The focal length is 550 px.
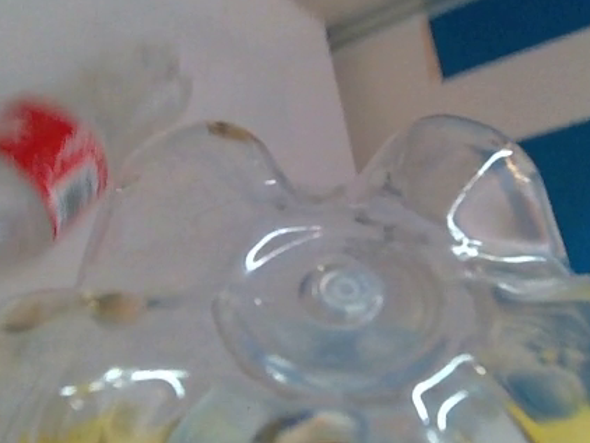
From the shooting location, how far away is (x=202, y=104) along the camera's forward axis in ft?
1.534

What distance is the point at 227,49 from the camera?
0.526 m

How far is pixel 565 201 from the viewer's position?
0.667 m

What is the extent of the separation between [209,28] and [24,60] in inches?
8.39

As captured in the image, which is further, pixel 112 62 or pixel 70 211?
pixel 112 62

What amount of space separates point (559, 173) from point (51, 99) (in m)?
0.586

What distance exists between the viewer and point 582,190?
659 mm

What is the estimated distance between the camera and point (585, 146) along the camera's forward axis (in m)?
0.660

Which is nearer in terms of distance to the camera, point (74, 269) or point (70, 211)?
point (70, 211)

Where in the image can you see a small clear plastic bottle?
(346, 301)

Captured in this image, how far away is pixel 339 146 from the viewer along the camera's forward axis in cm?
70.0

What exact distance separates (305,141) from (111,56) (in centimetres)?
27.1

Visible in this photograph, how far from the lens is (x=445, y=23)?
2.460 feet

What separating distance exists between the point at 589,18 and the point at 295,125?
15.74 inches

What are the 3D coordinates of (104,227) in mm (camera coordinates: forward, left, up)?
(335, 114, -3)

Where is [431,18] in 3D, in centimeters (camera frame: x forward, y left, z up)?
(76.0, -19.2, 28.5)

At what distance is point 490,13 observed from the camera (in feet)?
2.366

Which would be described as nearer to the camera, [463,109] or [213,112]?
[213,112]
